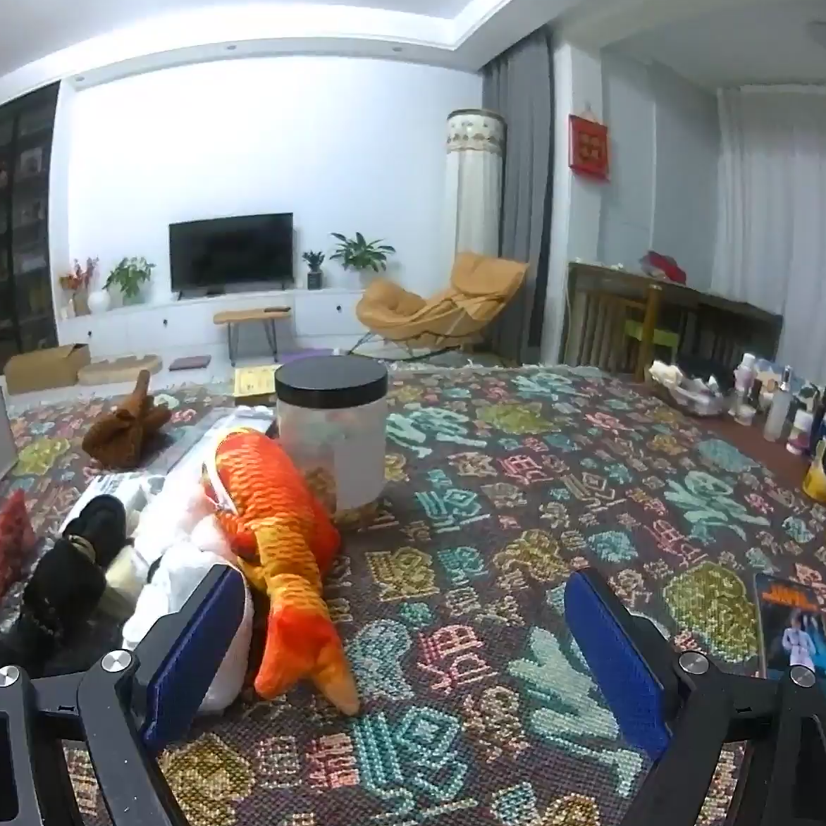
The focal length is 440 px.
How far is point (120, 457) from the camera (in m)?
0.395
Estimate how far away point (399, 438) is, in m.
0.484
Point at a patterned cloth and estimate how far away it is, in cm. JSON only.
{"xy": [482, 771], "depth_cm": 16.3}
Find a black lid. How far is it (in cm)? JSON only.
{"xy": [318, 383], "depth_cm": 29.2}
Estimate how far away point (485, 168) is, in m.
2.366
